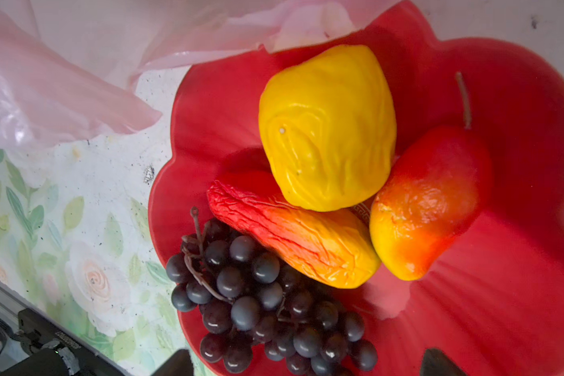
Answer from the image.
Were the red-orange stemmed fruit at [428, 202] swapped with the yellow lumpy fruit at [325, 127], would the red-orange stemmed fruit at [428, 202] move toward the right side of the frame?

No

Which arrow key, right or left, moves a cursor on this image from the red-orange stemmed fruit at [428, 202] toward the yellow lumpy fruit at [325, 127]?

Left

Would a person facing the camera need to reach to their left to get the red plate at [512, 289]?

Yes

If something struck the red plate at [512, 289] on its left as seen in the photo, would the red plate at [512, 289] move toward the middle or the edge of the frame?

The edge

